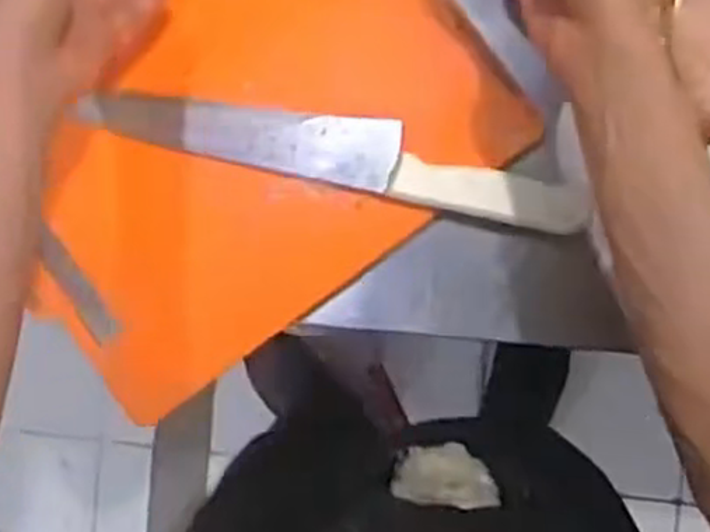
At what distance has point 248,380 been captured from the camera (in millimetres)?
1590

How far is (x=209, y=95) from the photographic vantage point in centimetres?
69.3

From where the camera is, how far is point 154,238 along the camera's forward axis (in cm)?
71.0

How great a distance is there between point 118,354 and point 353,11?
0.29 metres

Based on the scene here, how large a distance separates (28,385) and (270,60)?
110.1 cm

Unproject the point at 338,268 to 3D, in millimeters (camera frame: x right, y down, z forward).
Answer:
(-11, 1, 693)

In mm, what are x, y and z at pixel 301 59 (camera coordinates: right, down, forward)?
(-36, -140, 682)

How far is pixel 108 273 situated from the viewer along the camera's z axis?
711 millimetres

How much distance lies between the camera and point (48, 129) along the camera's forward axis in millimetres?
564

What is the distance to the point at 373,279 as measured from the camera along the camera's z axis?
2.283 feet

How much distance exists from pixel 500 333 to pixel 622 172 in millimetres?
198

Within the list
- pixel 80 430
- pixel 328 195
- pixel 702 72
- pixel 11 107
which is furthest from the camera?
pixel 80 430

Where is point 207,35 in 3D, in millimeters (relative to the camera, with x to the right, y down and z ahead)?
(-100, -158, 690)

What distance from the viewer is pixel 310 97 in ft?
2.24

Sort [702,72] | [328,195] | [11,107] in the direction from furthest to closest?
[328,195]
[702,72]
[11,107]

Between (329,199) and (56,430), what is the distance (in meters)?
1.11

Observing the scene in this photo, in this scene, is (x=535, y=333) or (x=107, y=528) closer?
(x=535, y=333)

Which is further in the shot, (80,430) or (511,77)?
(80,430)

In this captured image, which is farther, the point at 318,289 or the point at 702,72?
the point at 318,289

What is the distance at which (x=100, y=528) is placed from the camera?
1.66 meters

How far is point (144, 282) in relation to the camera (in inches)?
28.05

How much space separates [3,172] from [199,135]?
0.607ft

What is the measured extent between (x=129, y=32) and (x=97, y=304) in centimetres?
18.9
